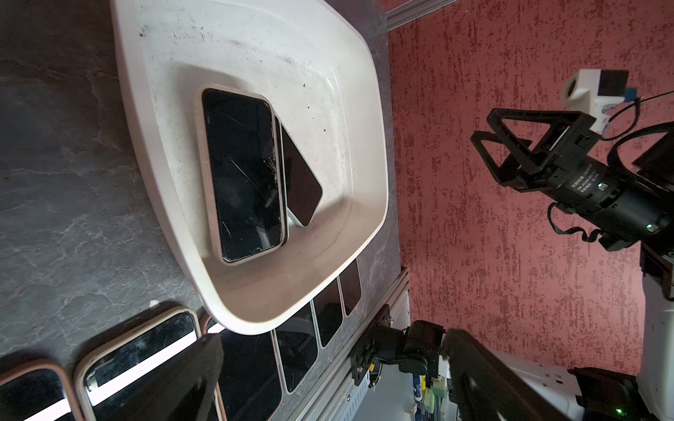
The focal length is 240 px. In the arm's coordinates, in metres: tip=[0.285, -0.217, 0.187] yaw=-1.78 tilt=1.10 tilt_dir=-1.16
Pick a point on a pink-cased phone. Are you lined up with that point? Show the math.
Pink-cased phone: pixel (242, 174)
Spot straight below the gripper: (200, 302)
Offset right in the image ≈ 0.063 m
Offset up in the image ≈ 0.091 m
Image right, in the arm's axes = (cos(yaw), sin(yaw)) = (cos(-1.78), sin(-1.78)) = (-0.208, -0.978)
Image up, in the arm's axes = (-sin(yaw), cos(yaw)) = (0.978, -0.208)
Move = offset right * image right + offset up * image up = 0.063 * (-0.208, -0.978) + 0.091 * (0.978, -0.208) = (0.076, -0.081) m
Target = tip + move = (0.285, -0.217) + (0.076, -0.081) = (0.361, -0.298) m
Distance to move = sqrt(0.076^2 + (-0.081)^2) = 0.111 m
Lined up (within 0.02 m)? 0.111 >= 0.02, so no
